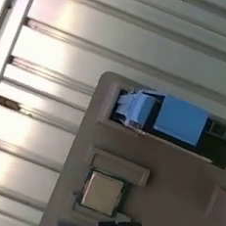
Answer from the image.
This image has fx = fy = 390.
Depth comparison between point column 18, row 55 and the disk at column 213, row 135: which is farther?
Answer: point column 18, row 55
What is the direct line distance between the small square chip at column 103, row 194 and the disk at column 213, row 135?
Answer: 16.0 centimeters
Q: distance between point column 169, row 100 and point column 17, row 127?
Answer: 19.6 centimeters
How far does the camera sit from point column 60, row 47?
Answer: 36.9 centimeters
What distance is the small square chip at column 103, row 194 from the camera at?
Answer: 35.6 centimeters
